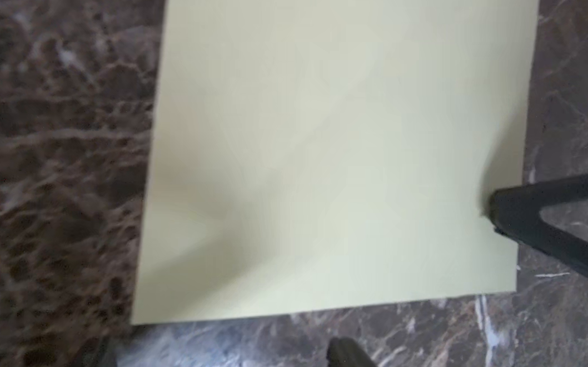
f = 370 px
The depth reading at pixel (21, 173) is 0.078m.
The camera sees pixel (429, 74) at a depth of 0.169m.
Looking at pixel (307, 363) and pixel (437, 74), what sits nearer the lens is pixel (307, 363).
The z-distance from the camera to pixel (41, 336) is 0.085m.
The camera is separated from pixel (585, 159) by 0.266m.
